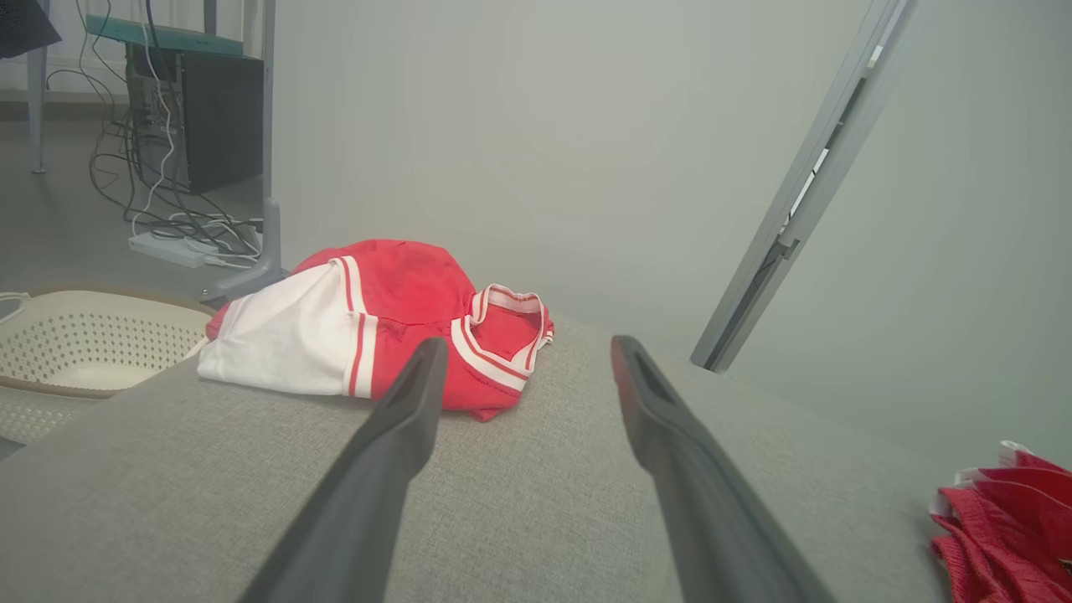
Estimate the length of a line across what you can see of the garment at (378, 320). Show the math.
Physical span ~ 23.7 cm
Endpoints: (237, 300), (542, 345)
Span in the image = sqrt((542 - 237)**2 + (345 - 300)**2) = 308 px
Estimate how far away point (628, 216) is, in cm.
68.1
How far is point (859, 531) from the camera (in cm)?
27.6
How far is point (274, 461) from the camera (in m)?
0.221
